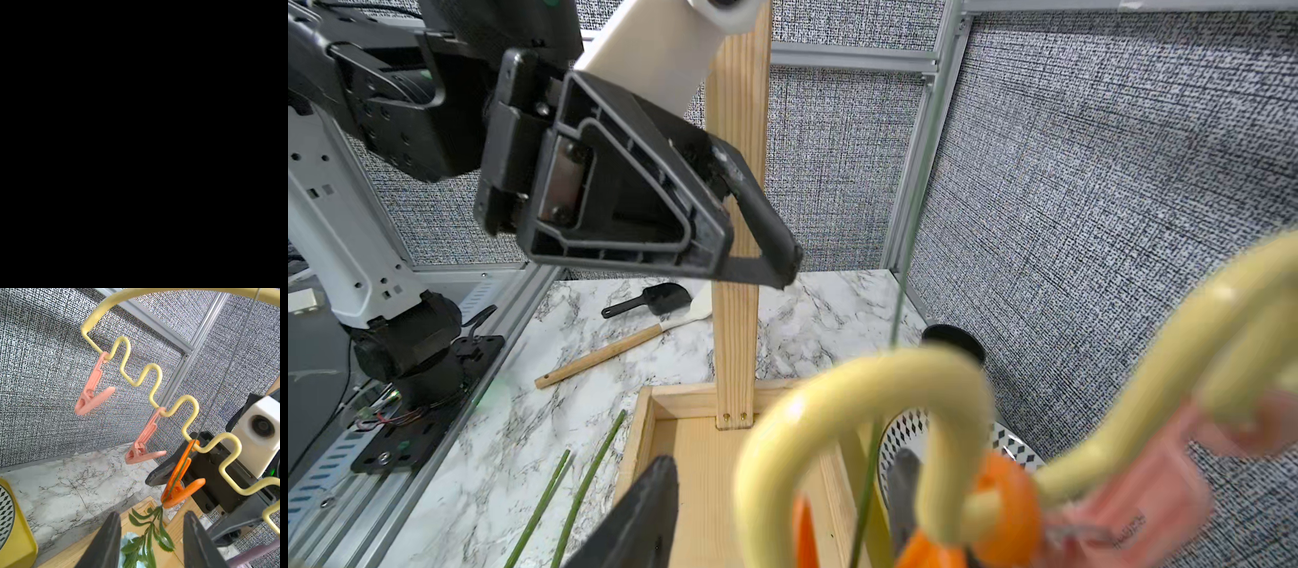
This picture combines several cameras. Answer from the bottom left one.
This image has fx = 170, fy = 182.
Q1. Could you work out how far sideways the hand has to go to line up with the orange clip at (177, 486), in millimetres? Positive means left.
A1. -28

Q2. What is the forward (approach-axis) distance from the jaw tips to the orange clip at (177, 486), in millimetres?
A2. 62

